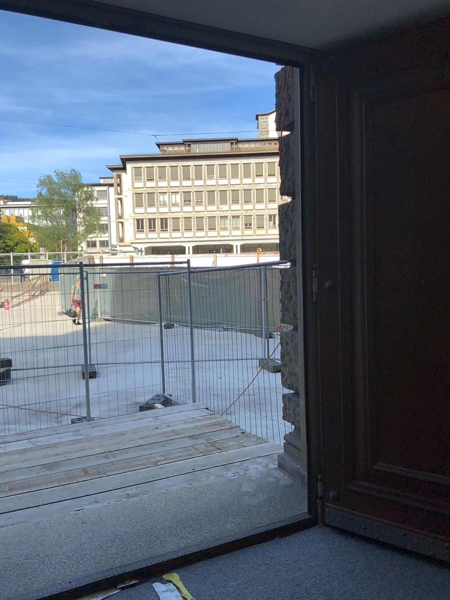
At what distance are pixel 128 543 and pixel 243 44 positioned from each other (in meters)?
2.94

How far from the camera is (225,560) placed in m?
2.78

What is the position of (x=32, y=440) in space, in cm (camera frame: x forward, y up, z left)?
(482, -142, 184)

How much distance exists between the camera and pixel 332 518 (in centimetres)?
305

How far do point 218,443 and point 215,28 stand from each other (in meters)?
3.41

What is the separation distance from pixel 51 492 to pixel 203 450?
4.41ft

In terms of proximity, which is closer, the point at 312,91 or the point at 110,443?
the point at 312,91

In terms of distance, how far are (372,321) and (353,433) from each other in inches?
26.9

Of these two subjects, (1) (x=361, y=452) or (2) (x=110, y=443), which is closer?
(1) (x=361, y=452)

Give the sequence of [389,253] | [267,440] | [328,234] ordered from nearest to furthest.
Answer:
[389,253]
[328,234]
[267,440]

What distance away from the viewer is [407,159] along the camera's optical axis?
2.66 meters

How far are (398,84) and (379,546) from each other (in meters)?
2.57

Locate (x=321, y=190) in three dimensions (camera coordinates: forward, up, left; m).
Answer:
(3.01, 0.62, -0.58)

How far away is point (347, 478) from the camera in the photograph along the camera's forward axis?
299cm

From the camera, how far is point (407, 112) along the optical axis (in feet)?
8.70

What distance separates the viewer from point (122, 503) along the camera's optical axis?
342cm

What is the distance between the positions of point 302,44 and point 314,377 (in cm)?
200

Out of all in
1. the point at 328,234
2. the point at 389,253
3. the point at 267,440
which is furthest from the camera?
the point at 267,440

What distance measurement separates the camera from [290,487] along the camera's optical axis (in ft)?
11.8

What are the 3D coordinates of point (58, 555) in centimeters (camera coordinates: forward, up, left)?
(277, -145, 92)

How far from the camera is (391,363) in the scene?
278 cm

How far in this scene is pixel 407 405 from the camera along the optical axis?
2.74m

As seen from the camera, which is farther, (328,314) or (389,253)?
(328,314)
